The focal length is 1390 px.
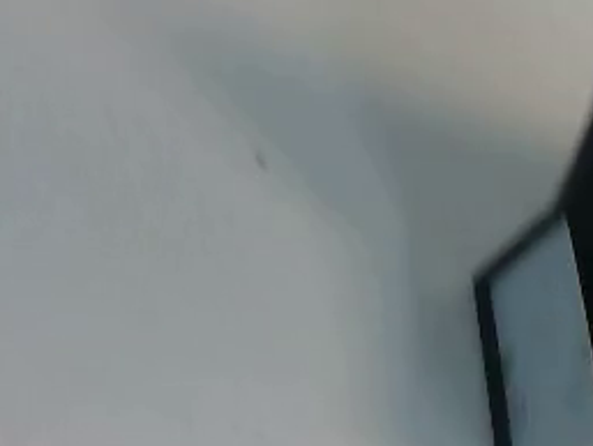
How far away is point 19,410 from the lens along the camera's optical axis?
0.26 metres

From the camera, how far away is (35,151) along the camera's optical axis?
0.30 metres

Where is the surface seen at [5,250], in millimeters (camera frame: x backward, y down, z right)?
(-279, 6, -58)

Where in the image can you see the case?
(534,370)

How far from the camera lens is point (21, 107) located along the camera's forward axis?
305 millimetres

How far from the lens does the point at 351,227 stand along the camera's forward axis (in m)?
0.33

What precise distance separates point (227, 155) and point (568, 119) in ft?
0.38

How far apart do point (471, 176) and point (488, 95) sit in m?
0.03

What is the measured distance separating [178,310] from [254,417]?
0.03 meters

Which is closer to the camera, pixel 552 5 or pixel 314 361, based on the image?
pixel 314 361

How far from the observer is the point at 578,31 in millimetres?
426

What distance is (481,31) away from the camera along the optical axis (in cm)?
40.3

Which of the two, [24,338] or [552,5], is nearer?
[24,338]

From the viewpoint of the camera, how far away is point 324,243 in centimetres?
32.2

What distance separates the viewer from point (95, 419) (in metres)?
0.26

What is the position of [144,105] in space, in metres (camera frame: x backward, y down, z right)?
(-0.323, -0.027, -0.035)

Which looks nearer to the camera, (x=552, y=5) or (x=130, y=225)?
(x=130, y=225)
